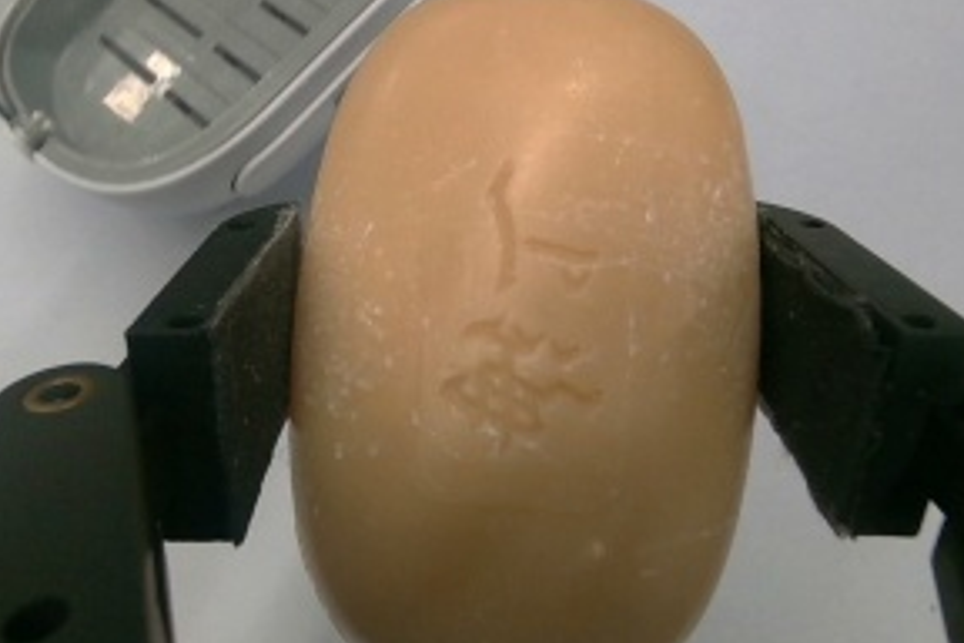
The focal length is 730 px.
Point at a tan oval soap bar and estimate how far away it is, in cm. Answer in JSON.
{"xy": [527, 316], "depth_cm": 7.8}
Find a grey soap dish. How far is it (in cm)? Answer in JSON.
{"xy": [169, 1], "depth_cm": 19.0}
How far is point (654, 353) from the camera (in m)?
0.08
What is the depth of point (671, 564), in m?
0.08
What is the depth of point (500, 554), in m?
0.08
